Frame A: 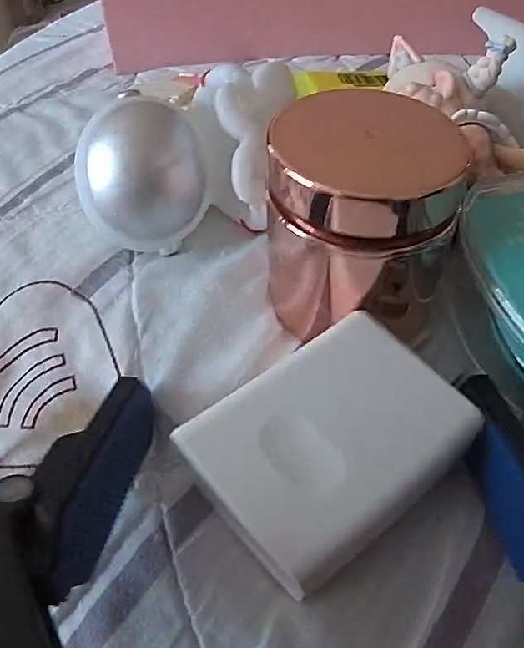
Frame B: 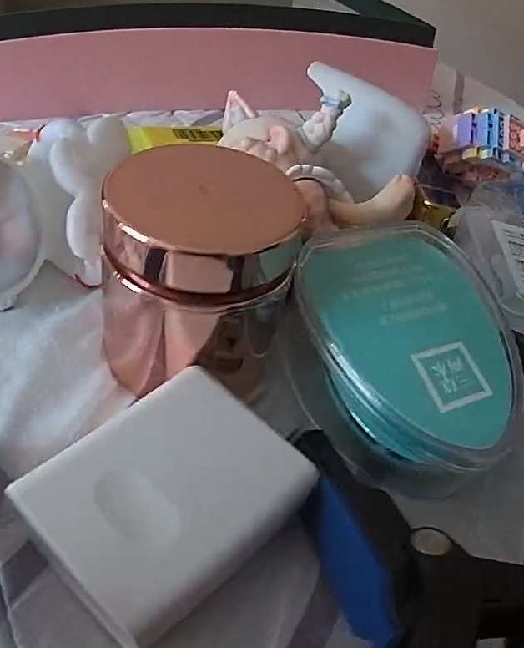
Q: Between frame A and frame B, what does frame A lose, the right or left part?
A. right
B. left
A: A. right
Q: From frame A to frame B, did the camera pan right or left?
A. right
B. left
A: A. right
